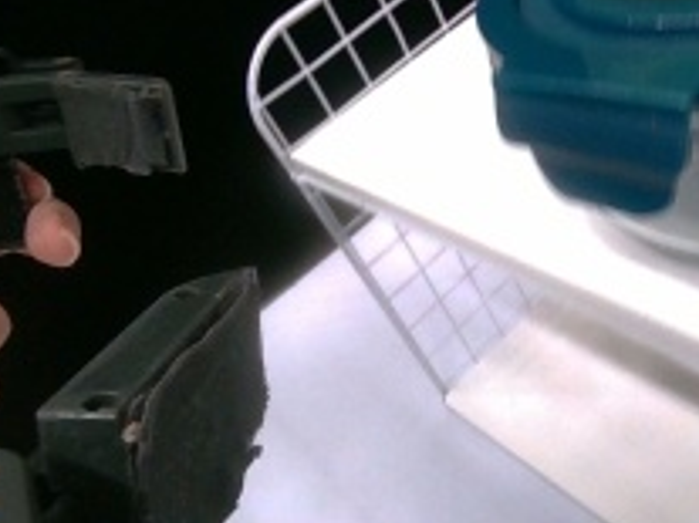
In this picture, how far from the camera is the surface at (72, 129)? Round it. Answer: The depth is 21 cm.
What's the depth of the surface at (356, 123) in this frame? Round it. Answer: It's 34 cm away.
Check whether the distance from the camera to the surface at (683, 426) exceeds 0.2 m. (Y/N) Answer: Y
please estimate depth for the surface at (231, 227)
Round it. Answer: The surface at (231, 227) sits about 67 cm away.
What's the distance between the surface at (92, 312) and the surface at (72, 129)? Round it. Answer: roughly 45 cm
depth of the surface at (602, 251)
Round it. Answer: 20 cm from the camera.
